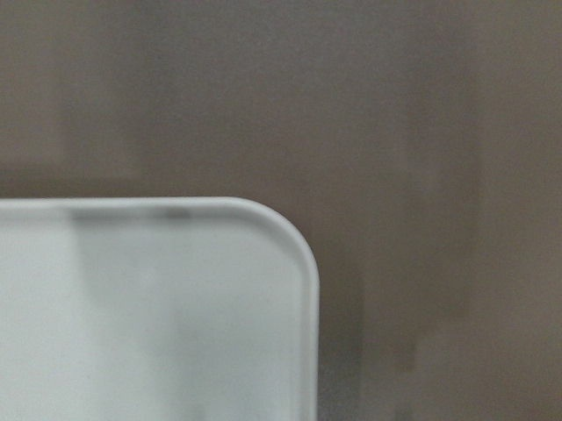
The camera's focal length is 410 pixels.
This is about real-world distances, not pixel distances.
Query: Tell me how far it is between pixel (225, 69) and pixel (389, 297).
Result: About 0.109 m
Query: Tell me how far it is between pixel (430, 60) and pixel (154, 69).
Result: About 0.099 m
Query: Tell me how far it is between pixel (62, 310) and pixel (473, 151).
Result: About 0.172 m
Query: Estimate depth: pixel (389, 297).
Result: About 0.166 m
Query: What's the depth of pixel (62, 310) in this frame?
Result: About 0.161 m
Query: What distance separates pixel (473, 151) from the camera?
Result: About 0.154 m
